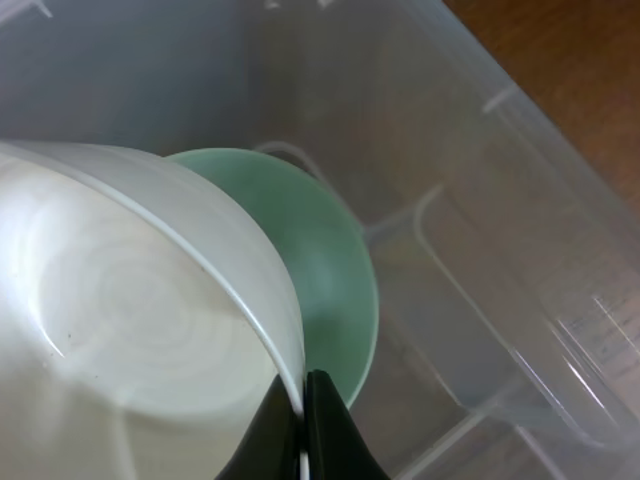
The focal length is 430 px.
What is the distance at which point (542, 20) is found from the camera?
0.830 ft

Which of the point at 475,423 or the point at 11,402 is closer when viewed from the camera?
the point at 11,402

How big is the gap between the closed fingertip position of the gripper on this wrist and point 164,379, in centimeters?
6.3

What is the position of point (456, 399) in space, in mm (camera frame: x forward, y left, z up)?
(215, -67, -79)

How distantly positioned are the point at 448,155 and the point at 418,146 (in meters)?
0.017

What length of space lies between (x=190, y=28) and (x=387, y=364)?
0.215m

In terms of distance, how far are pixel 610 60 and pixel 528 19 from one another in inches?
2.03

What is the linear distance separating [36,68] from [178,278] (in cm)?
19.4

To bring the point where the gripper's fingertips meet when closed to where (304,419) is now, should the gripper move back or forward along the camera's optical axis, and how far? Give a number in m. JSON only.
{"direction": "back", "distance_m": 0.017}

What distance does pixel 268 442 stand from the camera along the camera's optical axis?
63 millimetres

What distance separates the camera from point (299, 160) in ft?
0.767

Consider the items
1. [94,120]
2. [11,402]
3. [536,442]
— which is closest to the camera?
[11,402]

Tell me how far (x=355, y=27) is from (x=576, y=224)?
0.163 m

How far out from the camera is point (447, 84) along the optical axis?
244 millimetres

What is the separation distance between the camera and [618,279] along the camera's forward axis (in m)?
0.229

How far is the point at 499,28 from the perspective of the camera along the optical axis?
251 millimetres

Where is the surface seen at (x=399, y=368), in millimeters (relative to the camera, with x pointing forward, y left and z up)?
(217, -39, -64)

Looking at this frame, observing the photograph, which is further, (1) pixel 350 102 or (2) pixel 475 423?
(1) pixel 350 102

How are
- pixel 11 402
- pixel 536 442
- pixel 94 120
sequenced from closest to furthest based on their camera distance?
1. pixel 11 402
2. pixel 536 442
3. pixel 94 120

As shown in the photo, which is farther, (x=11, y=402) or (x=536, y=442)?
(x=536, y=442)

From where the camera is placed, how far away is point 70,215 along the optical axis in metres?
0.124

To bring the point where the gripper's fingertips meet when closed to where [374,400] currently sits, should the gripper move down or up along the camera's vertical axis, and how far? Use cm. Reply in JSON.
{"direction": "down", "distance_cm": 4.5}

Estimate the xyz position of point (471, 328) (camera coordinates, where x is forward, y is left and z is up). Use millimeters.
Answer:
(222, -77, -45)

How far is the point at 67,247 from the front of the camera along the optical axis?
5.03 inches

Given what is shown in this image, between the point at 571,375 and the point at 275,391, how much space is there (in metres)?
0.197

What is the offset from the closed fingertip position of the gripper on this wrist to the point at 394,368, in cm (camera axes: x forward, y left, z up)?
(12.2, -4.1, -3.0)

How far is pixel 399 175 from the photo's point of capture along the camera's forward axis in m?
0.234
